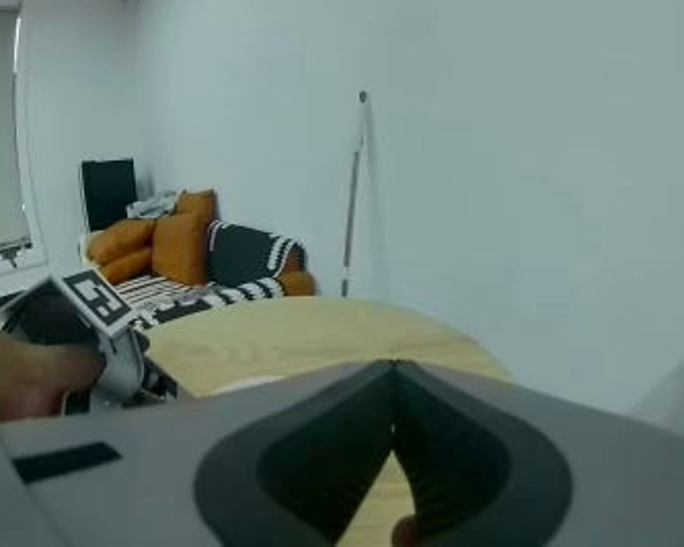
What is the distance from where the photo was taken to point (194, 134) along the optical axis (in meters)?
1.564

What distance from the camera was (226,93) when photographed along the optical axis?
1239mm

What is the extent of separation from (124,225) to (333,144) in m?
1.417

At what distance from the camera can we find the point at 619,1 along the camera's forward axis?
0.960 feet

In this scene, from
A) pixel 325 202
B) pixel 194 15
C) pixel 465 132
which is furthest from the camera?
pixel 194 15

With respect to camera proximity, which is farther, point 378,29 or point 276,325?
point 378,29

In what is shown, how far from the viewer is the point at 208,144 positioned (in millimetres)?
1468

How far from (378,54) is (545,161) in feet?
1.700

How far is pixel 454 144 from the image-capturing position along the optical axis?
64.8 centimetres

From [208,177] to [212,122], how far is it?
293 mm

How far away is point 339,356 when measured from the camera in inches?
16.52

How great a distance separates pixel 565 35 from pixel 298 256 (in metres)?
1.058

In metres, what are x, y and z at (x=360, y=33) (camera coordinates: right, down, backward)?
(0.027, -0.659, -0.708)

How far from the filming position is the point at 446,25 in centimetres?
54.7

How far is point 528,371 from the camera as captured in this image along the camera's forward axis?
0.711 metres

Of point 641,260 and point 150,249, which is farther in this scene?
point 150,249

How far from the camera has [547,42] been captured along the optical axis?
0.423 m

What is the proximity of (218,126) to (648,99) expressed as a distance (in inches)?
62.32

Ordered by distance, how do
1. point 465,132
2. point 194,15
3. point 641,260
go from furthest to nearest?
point 194,15
point 465,132
point 641,260

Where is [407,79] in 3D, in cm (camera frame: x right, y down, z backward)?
(15.2, -48.3, -66.6)

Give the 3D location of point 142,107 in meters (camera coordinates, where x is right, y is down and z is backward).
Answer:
(-1.701, -1.264, -2.188)

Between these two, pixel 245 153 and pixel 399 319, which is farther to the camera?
pixel 245 153

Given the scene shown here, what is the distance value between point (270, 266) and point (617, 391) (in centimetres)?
114.8
